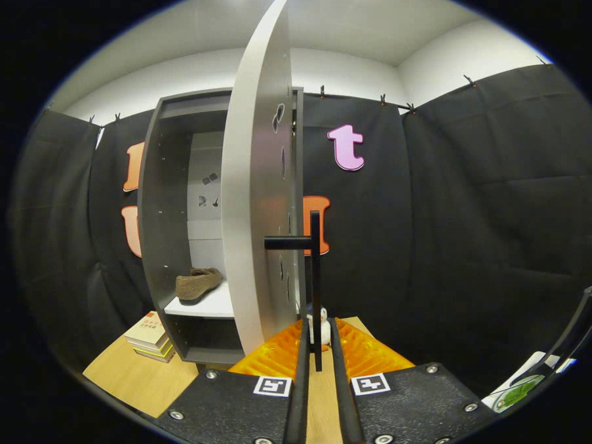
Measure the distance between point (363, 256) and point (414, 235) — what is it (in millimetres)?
317

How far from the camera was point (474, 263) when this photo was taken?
68.2cm

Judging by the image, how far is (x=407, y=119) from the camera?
3.051 feet

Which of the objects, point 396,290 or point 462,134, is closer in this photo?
point 462,134

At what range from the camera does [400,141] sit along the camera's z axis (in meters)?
0.93

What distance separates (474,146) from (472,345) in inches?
42.54

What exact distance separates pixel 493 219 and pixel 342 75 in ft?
3.90

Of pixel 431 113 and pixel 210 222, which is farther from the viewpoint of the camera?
pixel 431 113

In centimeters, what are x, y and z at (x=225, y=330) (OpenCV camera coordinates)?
(-23.7, 39.9, 58.8)

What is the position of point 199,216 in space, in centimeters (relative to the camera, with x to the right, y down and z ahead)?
(-32.9, -2.6, 68.2)

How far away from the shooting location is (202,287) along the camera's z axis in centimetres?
48.9

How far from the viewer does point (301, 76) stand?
940 millimetres

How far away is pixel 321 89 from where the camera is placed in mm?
868

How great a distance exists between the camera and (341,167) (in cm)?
90.4

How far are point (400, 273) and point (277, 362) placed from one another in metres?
1.02

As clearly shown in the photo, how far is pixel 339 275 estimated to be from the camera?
2.982ft

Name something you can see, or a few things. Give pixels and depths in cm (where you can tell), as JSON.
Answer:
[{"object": "shoe", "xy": [198, 282], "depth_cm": 47.5}, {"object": "door", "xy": [258, 183]}]

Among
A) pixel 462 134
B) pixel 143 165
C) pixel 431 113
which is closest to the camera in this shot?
pixel 143 165
